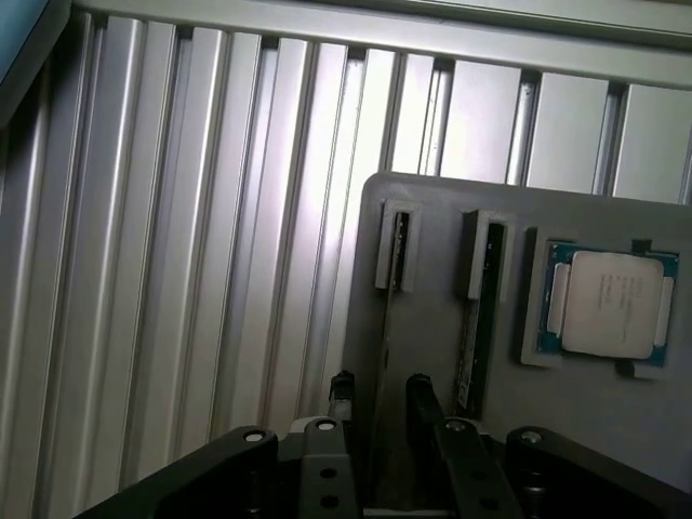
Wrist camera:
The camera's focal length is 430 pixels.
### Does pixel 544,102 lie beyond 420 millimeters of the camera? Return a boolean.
false

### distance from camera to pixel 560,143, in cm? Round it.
19 centimeters

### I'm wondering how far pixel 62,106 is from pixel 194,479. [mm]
190 millimeters

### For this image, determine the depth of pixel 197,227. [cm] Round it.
19 centimeters

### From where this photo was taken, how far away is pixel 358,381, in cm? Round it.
19 centimeters

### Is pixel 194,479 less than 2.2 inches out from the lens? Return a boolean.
false

